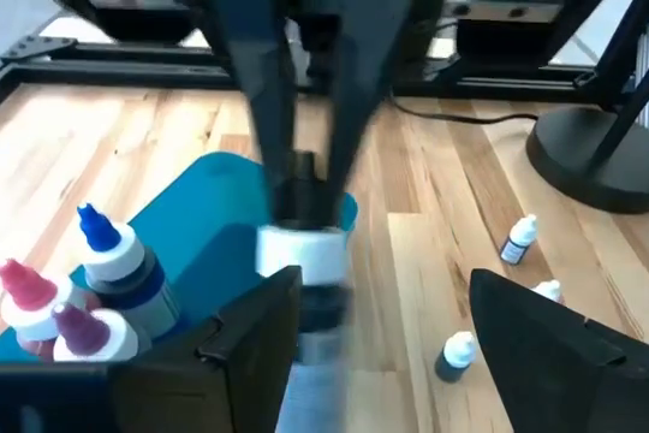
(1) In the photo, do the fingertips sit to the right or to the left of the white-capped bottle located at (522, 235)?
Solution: Left
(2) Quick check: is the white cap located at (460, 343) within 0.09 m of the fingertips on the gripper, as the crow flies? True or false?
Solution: False
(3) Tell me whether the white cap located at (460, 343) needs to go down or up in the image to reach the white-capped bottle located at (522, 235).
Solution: Up
